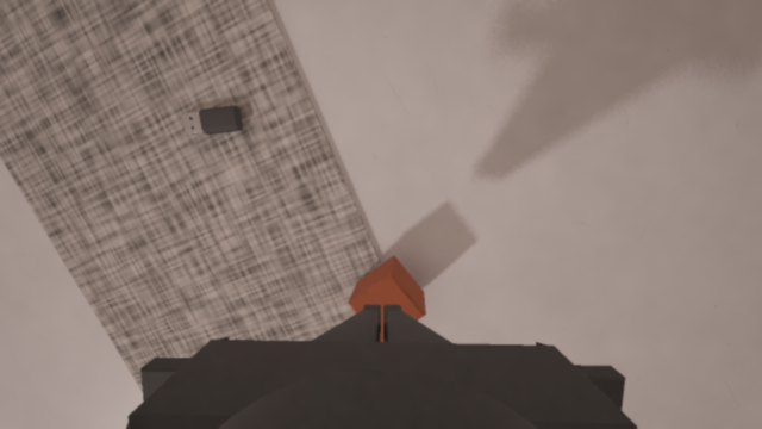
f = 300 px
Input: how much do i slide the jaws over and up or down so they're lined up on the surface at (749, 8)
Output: 17.8 cm to the right / 14.3 cm up.
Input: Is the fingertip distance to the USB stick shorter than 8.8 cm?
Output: No.
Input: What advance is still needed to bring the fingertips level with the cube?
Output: About 2.3 cm.
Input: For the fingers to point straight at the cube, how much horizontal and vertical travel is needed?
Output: 0.4 cm to the right / 0.2 cm up.
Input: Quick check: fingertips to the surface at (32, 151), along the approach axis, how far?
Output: About 6.8 cm.
